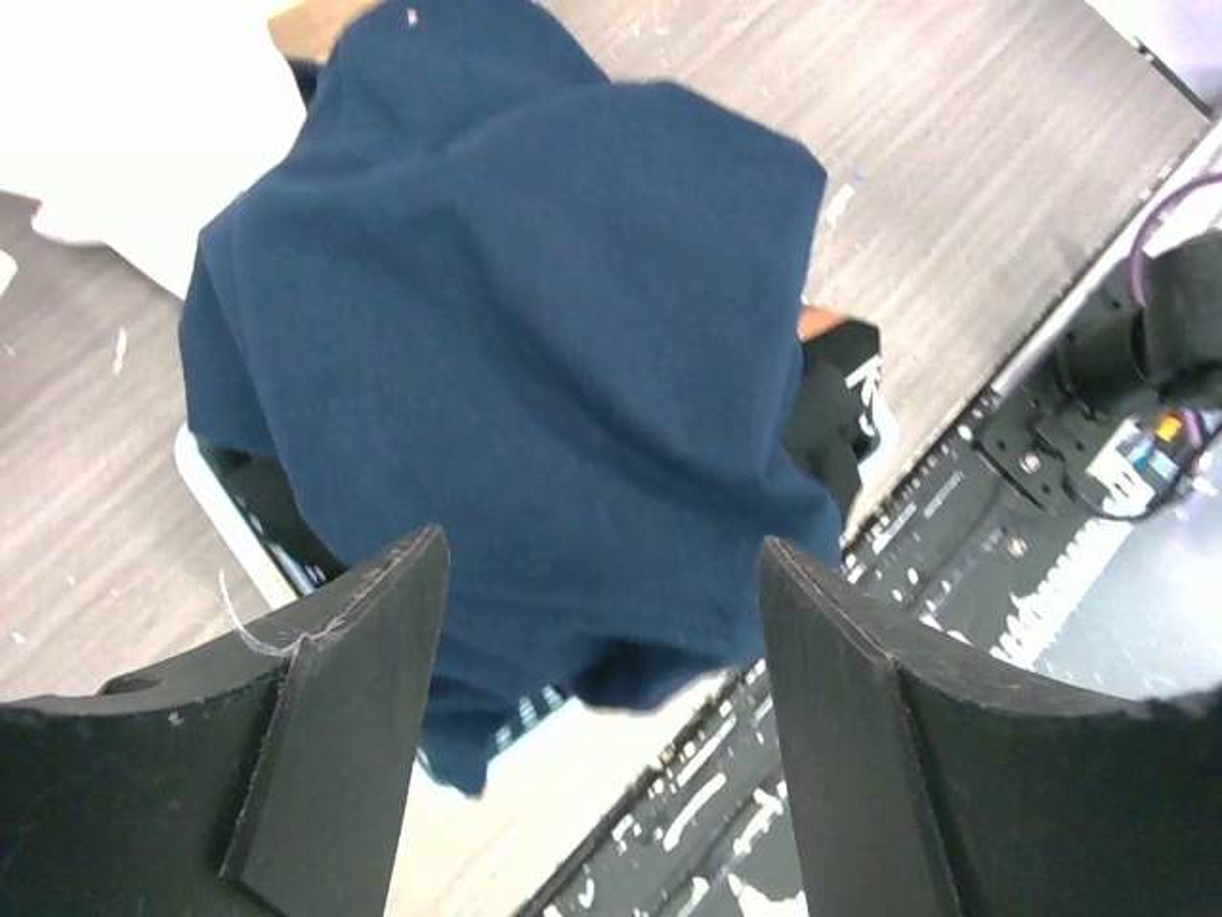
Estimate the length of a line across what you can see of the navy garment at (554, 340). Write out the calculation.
Real size ≈ 22.9 cm
Edge pixels: (306, 519), (810, 156)
Apparent size = √((810 - 306)² + (519 - 156)²) = 621 px
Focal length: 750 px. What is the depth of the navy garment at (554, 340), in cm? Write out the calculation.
Depth = focal length · real size / apparent size = 750 · 22.9 / 621 = 27.7 cm
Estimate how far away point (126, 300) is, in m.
0.419
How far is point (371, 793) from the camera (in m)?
0.103
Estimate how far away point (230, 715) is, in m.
0.064
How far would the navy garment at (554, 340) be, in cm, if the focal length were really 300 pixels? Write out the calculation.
Depth = focal length · real size / apparent size = 300 · 22.9 / 621 = 11.1 cm
